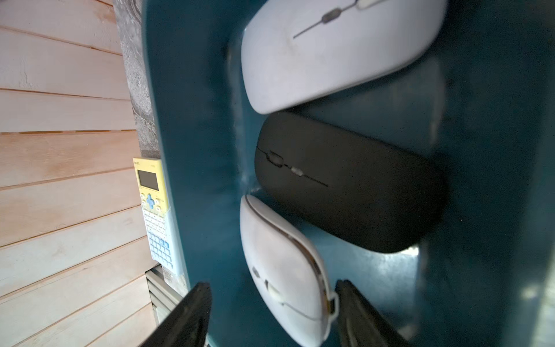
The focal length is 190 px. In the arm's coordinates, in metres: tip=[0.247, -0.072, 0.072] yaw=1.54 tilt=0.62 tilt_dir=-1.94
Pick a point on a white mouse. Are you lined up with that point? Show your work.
White mouse: at (282, 270)
Going straight down, the gripper lands at: (284, 273)
Error right in the picture ≈ -0.001 m
Error up in the picture ≈ 0.001 m
Picture right, in the arm's axes = (cos(yaw), sin(yaw)) = (cos(1.54), sin(1.54)) = (0.031, 1.000)
Picture up, in the arm's axes = (-sin(yaw), cos(yaw)) = (-1.000, 0.031)
Move = error right · picture right + error up · picture up = -0.001 · (0.031, 1.000) + 0.001 · (-1.000, 0.031) = (-0.001, -0.001) m
Goal = tip + move = (0.247, -0.072) + (-0.001, -0.001) = (0.246, -0.073) m
Distance to move = √((-0.001)² + (-0.001)²) = 0.001 m
Lined up (within 0.02 m)? 0.001 < 0.02, so yes
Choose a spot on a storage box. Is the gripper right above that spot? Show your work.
Storage box: at (195, 120)
Going straight down, the gripper lands at: (284, 273)
Error right in the picture ≈ -0.086 m
Error up in the picture ≈ 0.073 m
Picture right, in the arm's axes = (cos(yaw), sin(yaw)) = (cos(1.54), sin(1.54)) = (0.031, 1.000)
Picture up, in the arm's axes = (-sin(yaw), cos(yaw)) = (-1.000, 0.031)
Move = error right · picture right + error up · picture up = -0.086 · (0.031, 1.000) + 0.073 · (-1.000, 0.031) = (-0.076, -0.084) m
Goal = tip + move = (0.247, -0.072) + (-0.076, -0.084) = (0.171, -0.156) m
Distance to move = √((-0.076)² + (-0.084)²) = 0.113 m
Lined up (within 0.02 m)? 0.113 ≥ 0.02, so no
